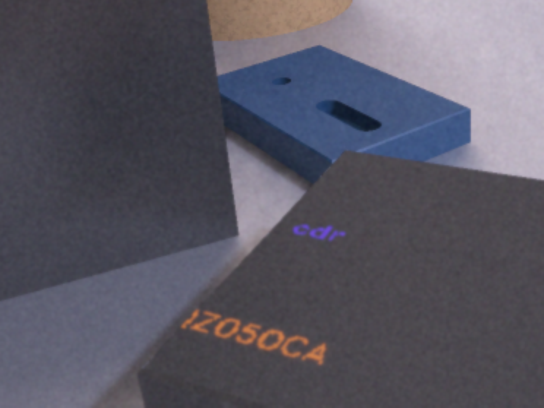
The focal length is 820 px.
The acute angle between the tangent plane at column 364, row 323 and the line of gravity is 90 degrees.
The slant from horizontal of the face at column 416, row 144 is 90 degrees.
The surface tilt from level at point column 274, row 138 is 89 degrees.
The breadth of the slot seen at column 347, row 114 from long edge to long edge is 0.8 cm.
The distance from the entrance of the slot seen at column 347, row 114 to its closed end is 0.5 cm.
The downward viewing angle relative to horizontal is 30 degrees.
